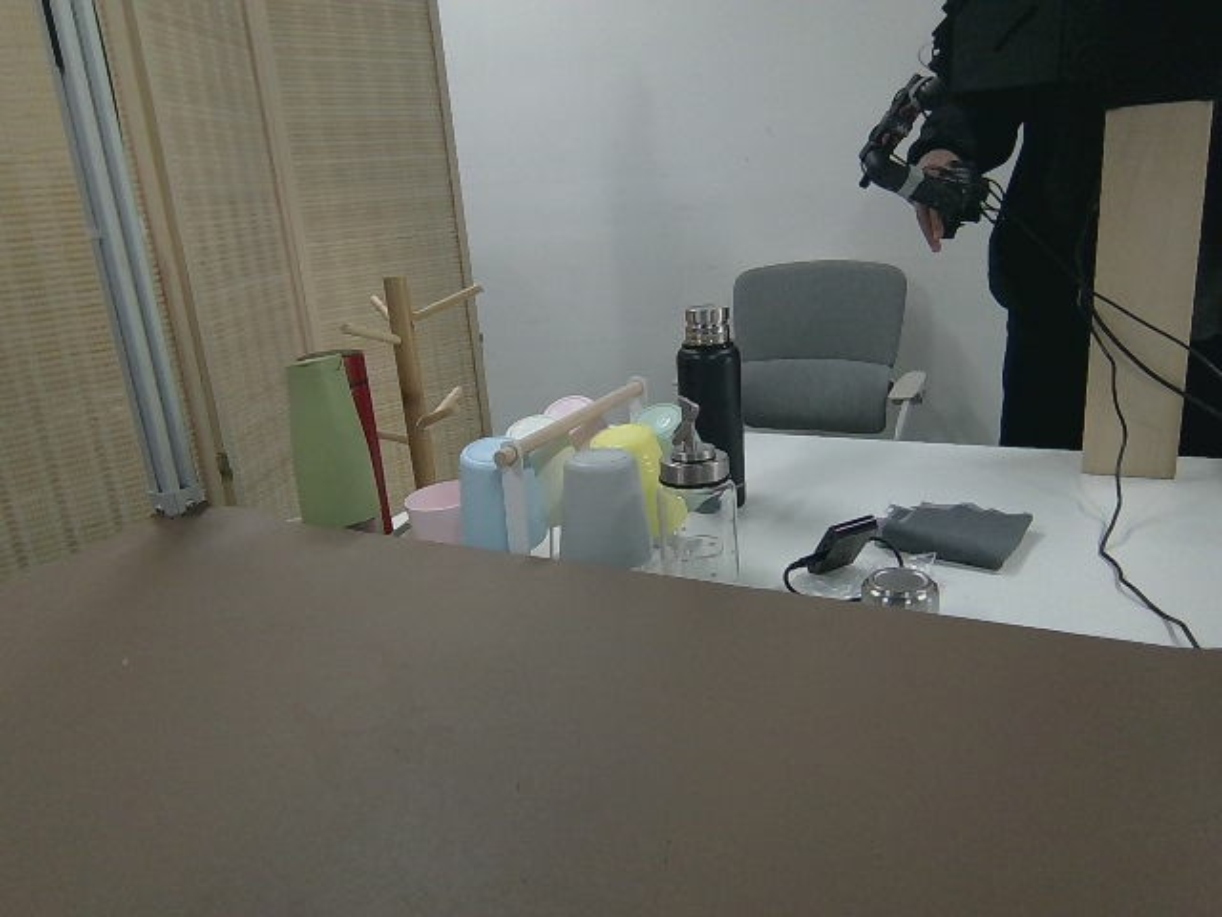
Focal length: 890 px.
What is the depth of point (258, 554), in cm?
70.3
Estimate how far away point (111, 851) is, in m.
0.385
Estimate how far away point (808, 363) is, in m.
2.290
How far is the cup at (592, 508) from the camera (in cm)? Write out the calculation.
Real span ≈ 6.1 cm
Edges: (564, 508), (644, 508)
Apparent span = 644 − 564 = 80 px
Distance from the camera = focal length × real span ÷ apparent span = 890 × 6.1 ÷ 80 = 67.9 cm
